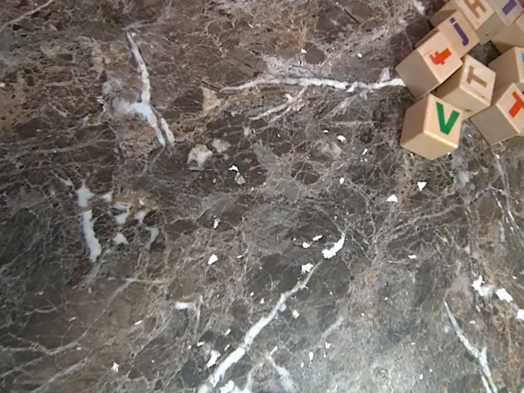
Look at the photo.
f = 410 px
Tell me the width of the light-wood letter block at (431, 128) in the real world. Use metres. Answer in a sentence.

The width of the light-wood letter block at (431, 128) is 0.041 meters.

